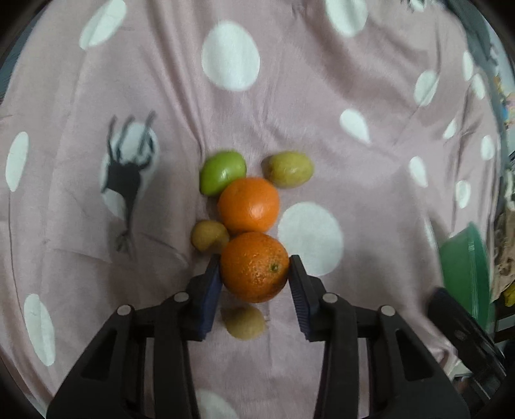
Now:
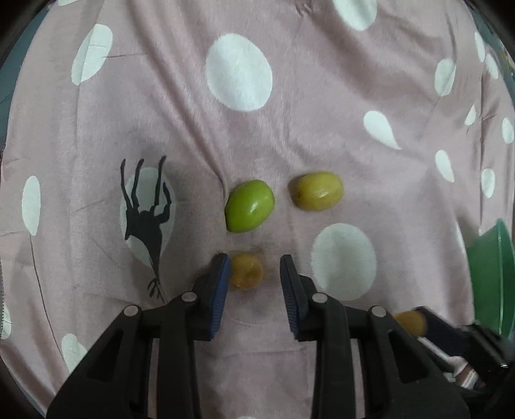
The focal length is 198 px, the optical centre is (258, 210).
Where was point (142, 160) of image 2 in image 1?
[132, 116]
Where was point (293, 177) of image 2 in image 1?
[266, 155]
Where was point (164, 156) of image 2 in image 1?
[153, 112]
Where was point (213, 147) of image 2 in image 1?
[197, 116]
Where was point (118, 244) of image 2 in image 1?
[94, 197]
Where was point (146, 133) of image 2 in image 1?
[140, 95]
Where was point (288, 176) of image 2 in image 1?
[262, 153]
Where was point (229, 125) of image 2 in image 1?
[215, 101]
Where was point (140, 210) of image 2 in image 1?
[122, 162]
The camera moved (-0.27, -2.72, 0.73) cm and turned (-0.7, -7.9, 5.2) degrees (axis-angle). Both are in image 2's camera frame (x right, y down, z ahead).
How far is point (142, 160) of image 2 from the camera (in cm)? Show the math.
Same point in image 1: (132, 116)
Lens distortion: too large to triangulate
Depth ≈ 11.6 cm
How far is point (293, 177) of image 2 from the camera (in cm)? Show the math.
Same point in image 1: (266, 155)
Lens distortion: small
Without the rotation = (266, 155) rotated by (0.7, 7.9, -5.2) degrees = (288, 150)
Parallax in y = 150 - 177 = -27 px
Pixels from centre = 150 - 210 = -60 px
Depth = (focal length × move down - pixels from centre × move ahead) / parallax = (198 × (-2.72) - (-60) × 0.73) / (-27) = (-538.56 - (-43.8)) / (-27) = -494.76 / (-27) = 18.3 cm
